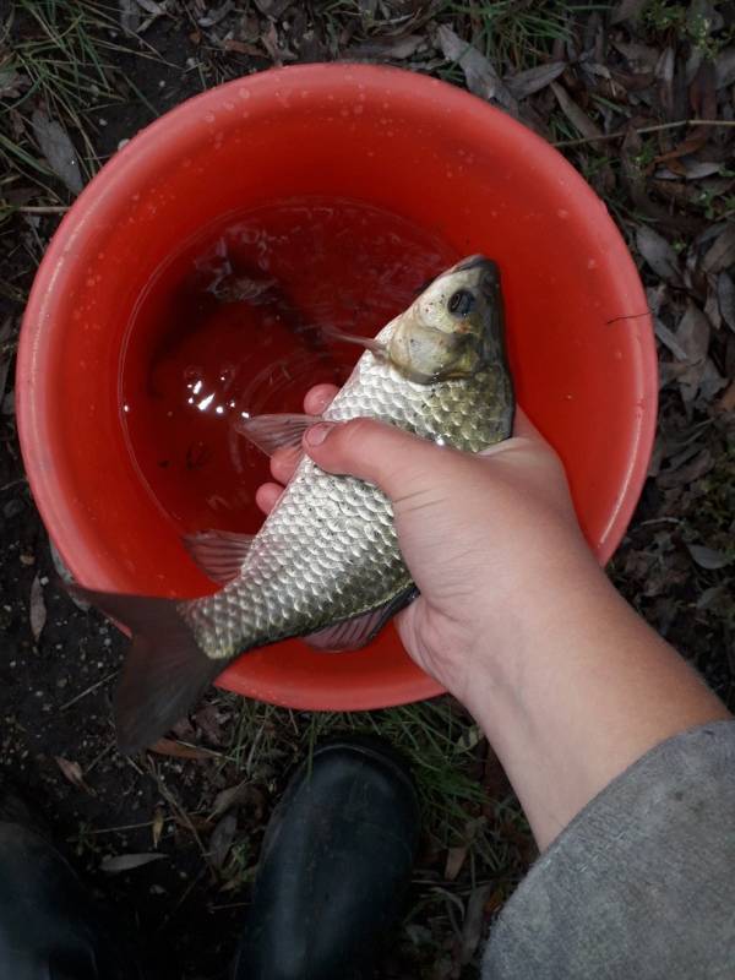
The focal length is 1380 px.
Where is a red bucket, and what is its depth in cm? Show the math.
Pixel: (385, 173)
Edges: (17, 413), (615, 232)
Apparent size = sqrt((615 - 17)^2 + (413 - 232)^2) = 625 px
Physical size ≈ 25.2 cm
Distance = focal length * physical size / apparent size = 1380 * 25.2 / 625 = 55.6 cm
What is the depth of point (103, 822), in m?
0.70
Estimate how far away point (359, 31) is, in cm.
68.0
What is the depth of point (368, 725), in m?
0.71
